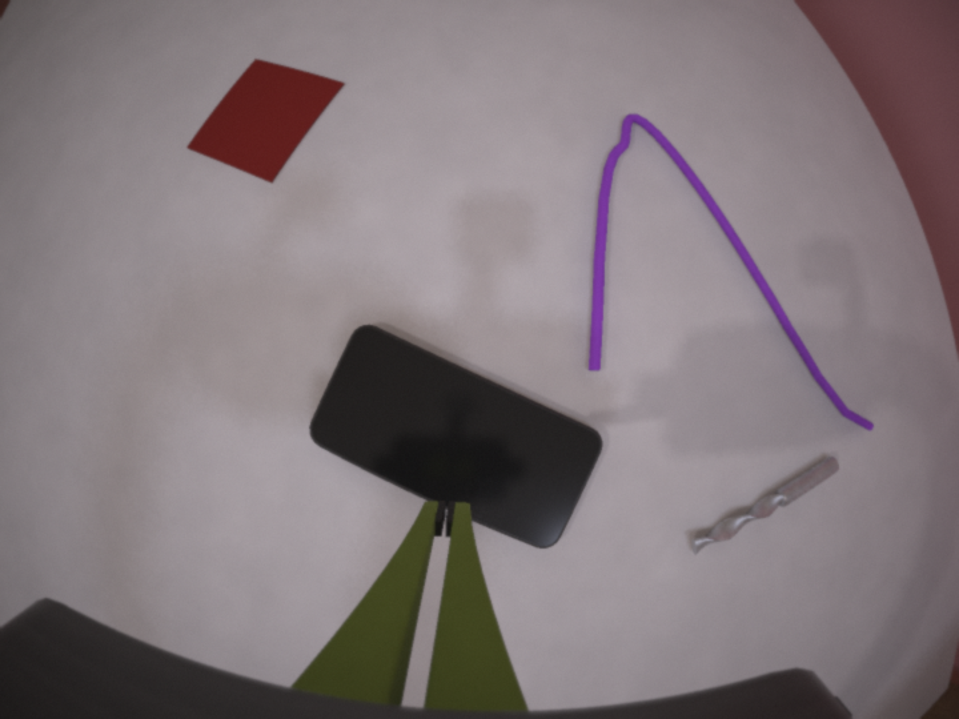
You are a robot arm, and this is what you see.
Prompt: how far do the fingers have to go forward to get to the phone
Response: 0.076 m

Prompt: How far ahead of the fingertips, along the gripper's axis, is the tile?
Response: 0.117 m

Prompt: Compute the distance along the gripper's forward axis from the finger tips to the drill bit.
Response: 0.076 m

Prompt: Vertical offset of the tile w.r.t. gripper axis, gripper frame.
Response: up 0.193 m

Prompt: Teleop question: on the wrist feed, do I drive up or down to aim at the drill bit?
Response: down

